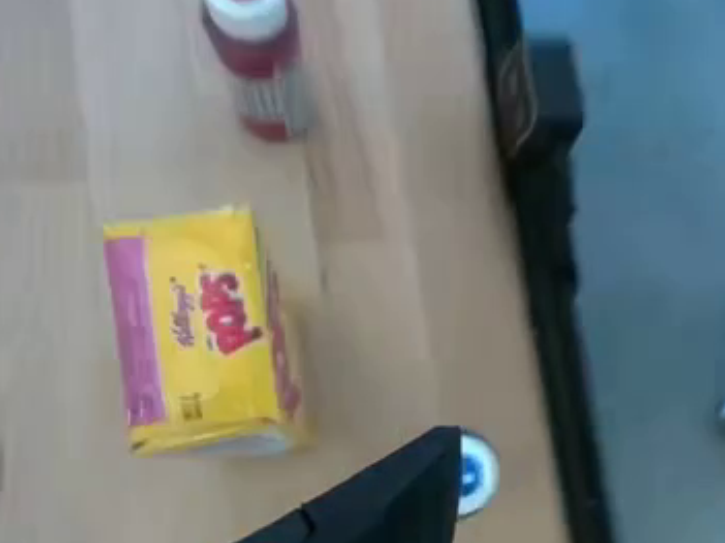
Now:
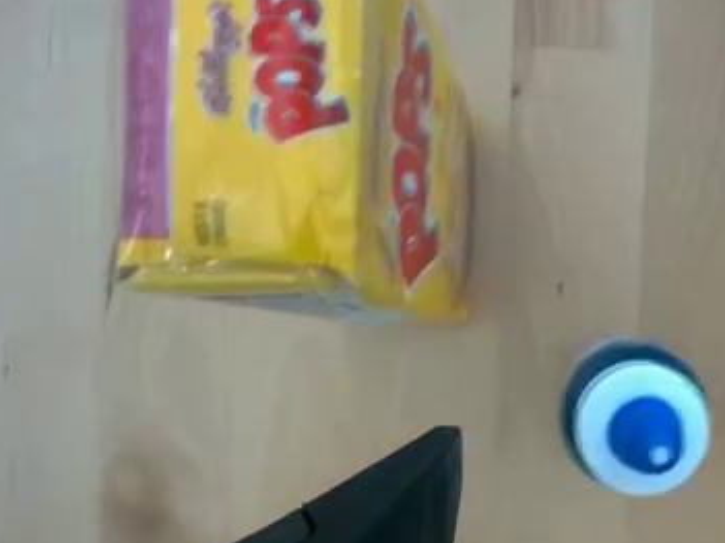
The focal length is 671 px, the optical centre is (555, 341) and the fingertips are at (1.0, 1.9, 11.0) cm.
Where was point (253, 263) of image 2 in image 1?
[219, 424]
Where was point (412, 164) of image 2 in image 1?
[278, 345]
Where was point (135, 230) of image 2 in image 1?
[142, 418]
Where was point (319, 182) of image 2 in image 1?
[253, 373]
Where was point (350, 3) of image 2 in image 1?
[252, 274]
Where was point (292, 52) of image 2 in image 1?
[225, 306]
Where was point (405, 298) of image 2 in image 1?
[292, 430]
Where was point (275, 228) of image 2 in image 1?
[231, 402]
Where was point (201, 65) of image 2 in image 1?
[172, 321]
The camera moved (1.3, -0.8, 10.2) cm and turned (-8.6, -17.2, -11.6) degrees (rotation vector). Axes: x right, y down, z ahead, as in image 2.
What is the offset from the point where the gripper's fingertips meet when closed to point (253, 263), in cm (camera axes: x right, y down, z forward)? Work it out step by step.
In image 1: (219, 424)
Lens distortion: small
Without the rotation = (219, 424) rotated by (8.6, 17.2, 11.6) degrees = (444, 276)
Parallax in x = 444 - 253 = 191 px
Pixels from centre = 444 - 555 = -111 px
Depth = (focal length * move right - pixels from centre * move ahead) / parallax = (671 * 1.3 - (-111) * 10.2) / 191 = (872.3 - (-1132.2)) / 191 = 2004.5 / 191 = 10.5 cm
Right of the camera = (x - centre x) * depth / focal length = (253 - 555) * 10.5 / 671 = -4.7 cm
Down from the camera = (y - centre y) * depth / focal length = (263 - 341) * 10.5 / 671 = -1.2 cm
From the fingertips = (right, down, depth) - fingertips = (-4.7, -1.2, 10.5) - (1.0, 1.9, 11.0) = (-5.7, -3.1, -0.5) cm
Between the fingers? no
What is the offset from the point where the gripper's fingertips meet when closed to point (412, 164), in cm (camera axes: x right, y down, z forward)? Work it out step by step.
In image 1: (278, 345)
Lens distortion: small
Without the rotation = (278, 345) rotated by (8.6, 17.2, 11.6) degrees = (505, 214)
Parallax in x = 505 - 412 = 93 px
Pixels from centre = 505 - 555 = -50 px
Depth = (focal length * move right - pixels from centre * move ahead) / parallax = (671 * 1.3 - (-50) * 10.2) / 93 = (872.3 - (-510)) / 93 = 1382.3 / 93 = 14.9 cm
Right of the camera = (x - centre x) * depth / focal length = (412 - 555) * 14.9 / 671 = -3.2 cm
Down from the camera = (y - centre y) * depth / focal length = (164 - 341) * 14.9 / 671 = -3.9 cm
From the fingertips = (right, down, depth) - fingertips = (-3.2, -3.9, 14.9) - (1.0, 1.9, 11.0) = (-4.2, -5.8, 3.9) cm
Between the fingers? no
